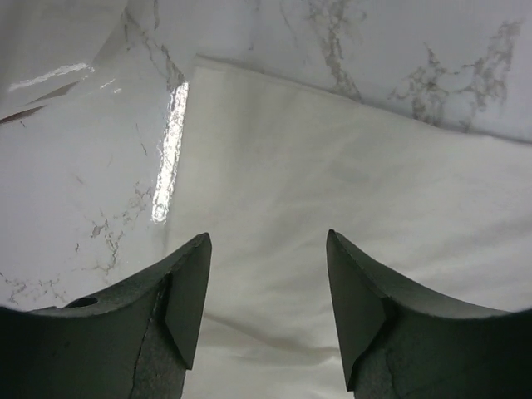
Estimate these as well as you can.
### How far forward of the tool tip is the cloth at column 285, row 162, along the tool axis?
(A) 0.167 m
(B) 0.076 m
B

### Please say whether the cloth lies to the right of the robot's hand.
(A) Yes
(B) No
A

